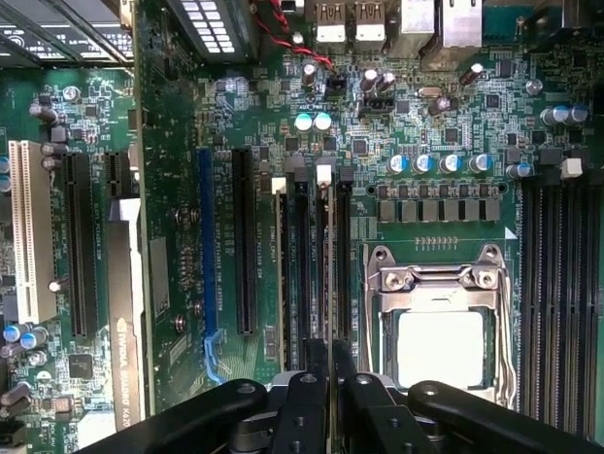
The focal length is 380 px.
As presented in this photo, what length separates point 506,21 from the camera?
18.2 cm

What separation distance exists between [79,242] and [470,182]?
0.638ft

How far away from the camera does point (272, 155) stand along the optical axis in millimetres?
190

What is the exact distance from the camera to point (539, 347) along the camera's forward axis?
0.643ft

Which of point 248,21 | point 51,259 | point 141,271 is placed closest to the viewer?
point 141,271

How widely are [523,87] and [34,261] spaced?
251 mm

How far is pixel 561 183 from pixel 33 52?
0.824 feet

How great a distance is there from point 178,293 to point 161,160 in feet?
0.164

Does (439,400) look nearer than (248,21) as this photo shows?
Yes

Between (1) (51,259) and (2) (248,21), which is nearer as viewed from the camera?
(2) (248,21)

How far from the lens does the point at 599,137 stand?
0.193 metres

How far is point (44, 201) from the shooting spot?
0.182m

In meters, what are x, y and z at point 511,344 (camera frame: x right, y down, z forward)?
(0.107, 0.060, 0.194)

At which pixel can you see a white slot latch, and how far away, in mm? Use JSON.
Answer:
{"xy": [322, 174], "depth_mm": 171}

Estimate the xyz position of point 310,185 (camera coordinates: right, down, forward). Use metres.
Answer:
(0.004, -0.020, 0.186)

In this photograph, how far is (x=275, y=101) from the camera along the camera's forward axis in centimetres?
18.9

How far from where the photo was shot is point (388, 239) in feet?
0.629

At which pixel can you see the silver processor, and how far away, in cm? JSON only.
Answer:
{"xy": [439, 349], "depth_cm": 18.8}

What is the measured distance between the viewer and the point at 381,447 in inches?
2.92
